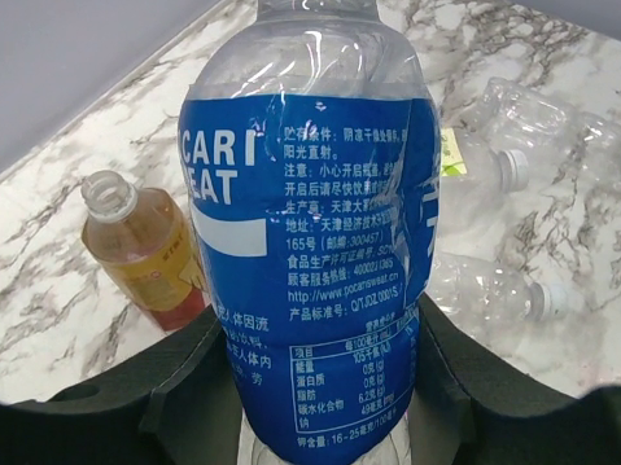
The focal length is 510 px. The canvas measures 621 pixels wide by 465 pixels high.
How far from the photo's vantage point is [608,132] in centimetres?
52.7

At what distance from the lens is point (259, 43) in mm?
93

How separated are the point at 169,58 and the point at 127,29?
0.057m

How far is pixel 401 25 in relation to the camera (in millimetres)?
657

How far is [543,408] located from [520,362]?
0.392 m

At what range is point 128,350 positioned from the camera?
46.2 centimetres

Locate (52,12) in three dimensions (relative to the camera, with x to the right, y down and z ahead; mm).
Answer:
(-273, -234, 558)

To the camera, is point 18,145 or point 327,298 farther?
point 18,145

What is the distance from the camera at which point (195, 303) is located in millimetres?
423

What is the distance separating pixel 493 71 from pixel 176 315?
1.493 ft

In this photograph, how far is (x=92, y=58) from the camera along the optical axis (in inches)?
24.55

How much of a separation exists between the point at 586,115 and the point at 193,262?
1.482 ft

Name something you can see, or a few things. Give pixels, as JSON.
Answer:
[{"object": "clear bottle", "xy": [586, 137]}]

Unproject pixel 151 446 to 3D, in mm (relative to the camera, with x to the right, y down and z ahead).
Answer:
(-22, 29, 71)

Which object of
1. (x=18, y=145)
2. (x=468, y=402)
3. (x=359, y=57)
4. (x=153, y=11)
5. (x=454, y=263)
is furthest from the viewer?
(x=153, y=11)

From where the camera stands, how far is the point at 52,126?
0.620 meters

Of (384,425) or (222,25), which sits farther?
(222,25)

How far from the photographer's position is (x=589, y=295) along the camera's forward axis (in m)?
0.440
